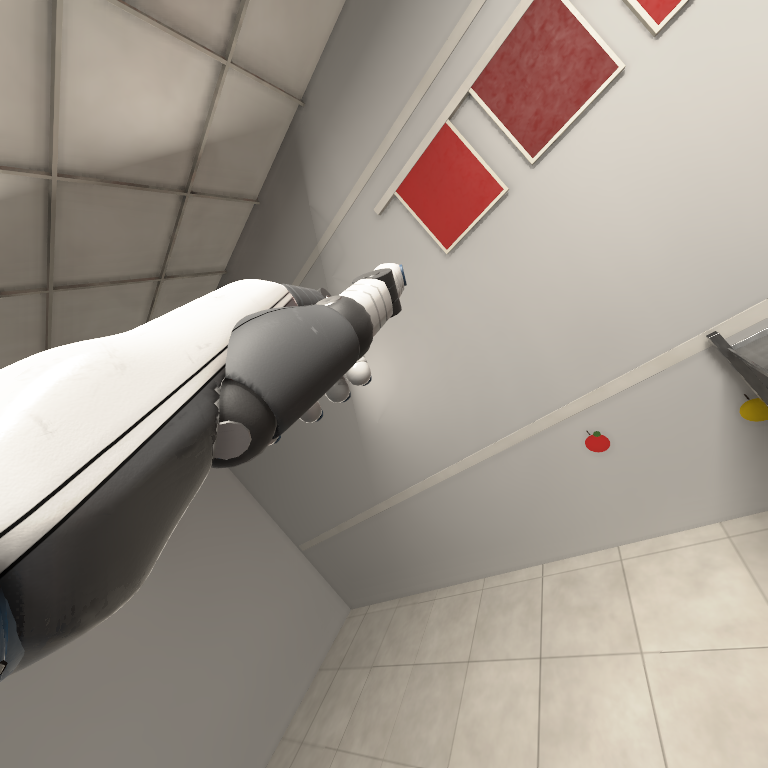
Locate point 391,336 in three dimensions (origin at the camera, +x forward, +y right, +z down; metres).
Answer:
(2.033, 0.048, -0.304)

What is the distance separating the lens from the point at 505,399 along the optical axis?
6.114 ft

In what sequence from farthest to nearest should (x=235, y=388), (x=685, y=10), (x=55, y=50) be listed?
1. (x=685, y=10)
2. (x=55, y=50)
3. (x=235, y=388)

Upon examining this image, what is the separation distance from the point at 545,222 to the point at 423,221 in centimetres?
58.5

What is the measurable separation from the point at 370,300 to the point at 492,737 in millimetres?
2319

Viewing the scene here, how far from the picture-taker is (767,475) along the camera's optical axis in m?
1.461

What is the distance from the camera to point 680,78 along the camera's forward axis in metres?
1.139

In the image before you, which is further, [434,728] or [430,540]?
[430,540]

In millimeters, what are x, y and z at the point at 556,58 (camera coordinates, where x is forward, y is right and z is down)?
(1236, 671, -1267)

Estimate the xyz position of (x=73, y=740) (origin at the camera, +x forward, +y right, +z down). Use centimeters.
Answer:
(201.6, -197.0, 226.2)

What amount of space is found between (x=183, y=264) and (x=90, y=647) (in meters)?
2.773

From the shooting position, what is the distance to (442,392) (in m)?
2.025

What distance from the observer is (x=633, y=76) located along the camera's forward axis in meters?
1.186

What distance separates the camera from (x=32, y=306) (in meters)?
1.612

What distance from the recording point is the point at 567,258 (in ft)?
4.859

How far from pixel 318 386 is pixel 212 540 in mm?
3692

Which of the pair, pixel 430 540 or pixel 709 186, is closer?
pixel 709 186

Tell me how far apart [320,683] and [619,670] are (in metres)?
2.578

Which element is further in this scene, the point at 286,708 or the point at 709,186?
the point at 286,708

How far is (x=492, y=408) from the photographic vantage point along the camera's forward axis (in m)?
1.919

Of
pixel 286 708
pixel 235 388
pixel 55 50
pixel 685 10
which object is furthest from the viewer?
pixel 286 708

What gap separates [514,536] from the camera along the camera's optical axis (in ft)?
7.224

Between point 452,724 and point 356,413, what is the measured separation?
1.865m
